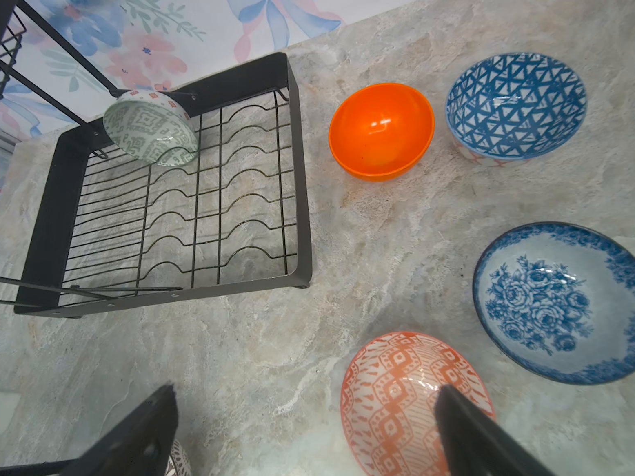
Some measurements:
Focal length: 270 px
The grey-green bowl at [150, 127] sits 0.440 m from the gripper's fingertips.
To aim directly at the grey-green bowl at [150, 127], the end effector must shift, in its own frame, up.
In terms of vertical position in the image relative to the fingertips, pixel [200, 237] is further up.
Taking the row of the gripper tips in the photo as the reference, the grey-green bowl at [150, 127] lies above it.
